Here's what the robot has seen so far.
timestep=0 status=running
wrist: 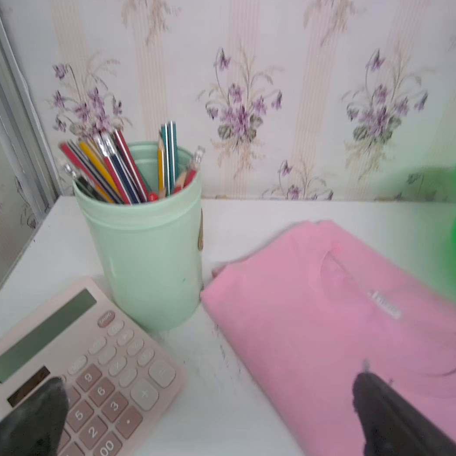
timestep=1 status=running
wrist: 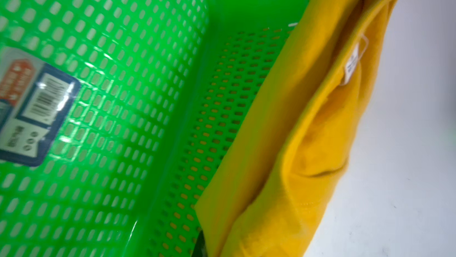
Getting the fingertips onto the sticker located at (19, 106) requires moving 4.4in to the left, 2.1in up and 1.5in forward.
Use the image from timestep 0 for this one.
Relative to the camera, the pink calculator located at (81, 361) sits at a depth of 10.2in.
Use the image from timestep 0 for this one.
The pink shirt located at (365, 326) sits 10.7in from the gripper's fingertips.
